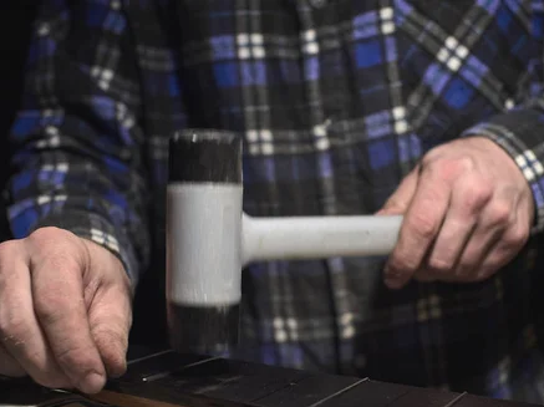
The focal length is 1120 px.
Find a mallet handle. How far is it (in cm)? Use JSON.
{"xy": [318, 237], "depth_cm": 77.5}
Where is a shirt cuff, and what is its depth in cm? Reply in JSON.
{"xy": [543, 161], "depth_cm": 87.0}
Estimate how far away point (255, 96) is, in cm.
98.0
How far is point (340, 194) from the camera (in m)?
0.980
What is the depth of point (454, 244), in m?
0.829
